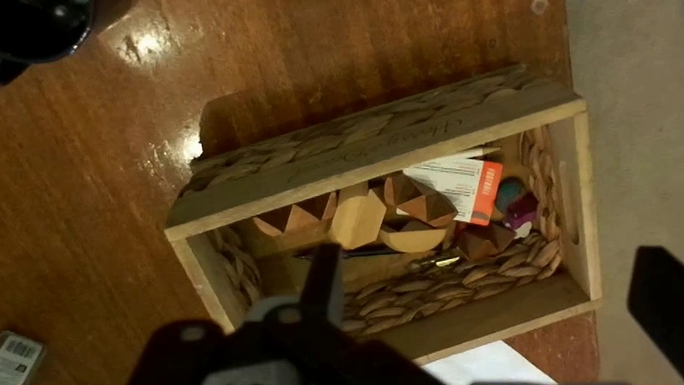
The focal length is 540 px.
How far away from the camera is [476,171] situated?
18.97 inches

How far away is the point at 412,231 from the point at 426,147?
14.5cm

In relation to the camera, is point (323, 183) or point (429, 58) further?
point (429, 58)

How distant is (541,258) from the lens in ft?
1.588

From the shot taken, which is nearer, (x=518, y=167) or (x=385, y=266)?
(x=518, y=167)

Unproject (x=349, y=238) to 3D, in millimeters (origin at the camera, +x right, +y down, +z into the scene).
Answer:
(7, 42, 487)

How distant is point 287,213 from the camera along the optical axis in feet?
1.549

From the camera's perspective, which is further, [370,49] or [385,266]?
[385,266]

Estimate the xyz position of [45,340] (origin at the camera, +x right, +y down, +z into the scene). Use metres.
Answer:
(-0.287, 0.144, 0.546)

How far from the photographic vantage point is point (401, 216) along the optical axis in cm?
50.5

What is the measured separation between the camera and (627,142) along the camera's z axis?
140.2 centimetres

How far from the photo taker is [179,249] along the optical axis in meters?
0.373

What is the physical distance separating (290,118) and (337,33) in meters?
0.081

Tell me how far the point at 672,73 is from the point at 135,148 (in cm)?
135.0

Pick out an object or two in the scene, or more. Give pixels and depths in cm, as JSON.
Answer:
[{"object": "card", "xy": [456, 186], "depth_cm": 49.0}]

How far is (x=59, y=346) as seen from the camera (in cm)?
55.0

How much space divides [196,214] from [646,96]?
133.9 cm

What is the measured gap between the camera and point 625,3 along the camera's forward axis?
122.9 cm
